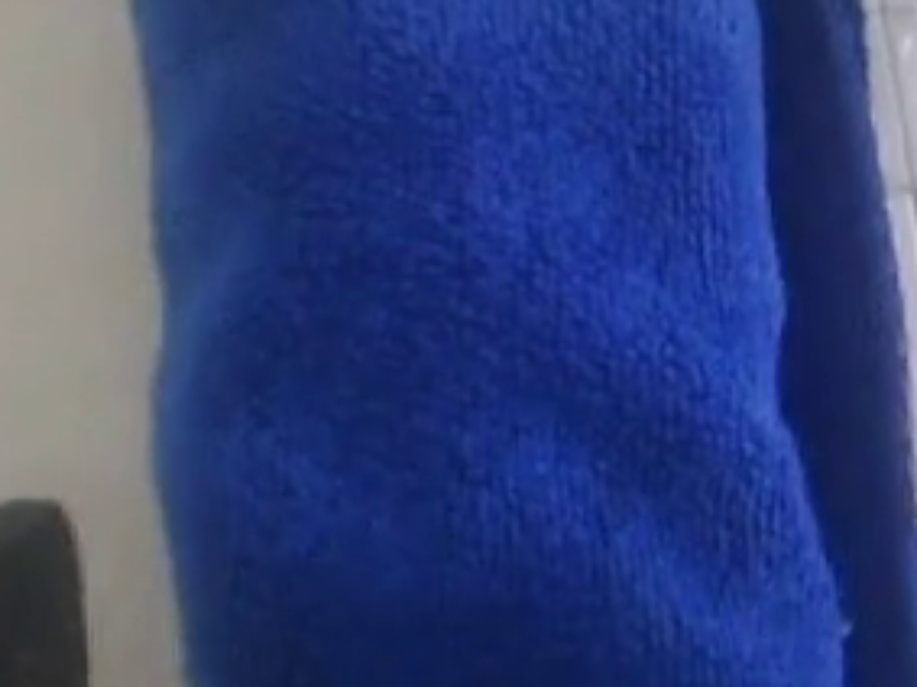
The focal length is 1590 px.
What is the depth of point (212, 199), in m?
0.144
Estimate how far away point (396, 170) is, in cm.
13.9
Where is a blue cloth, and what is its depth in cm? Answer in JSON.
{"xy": [526, 546], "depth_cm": 13.2}
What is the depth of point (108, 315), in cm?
18.5
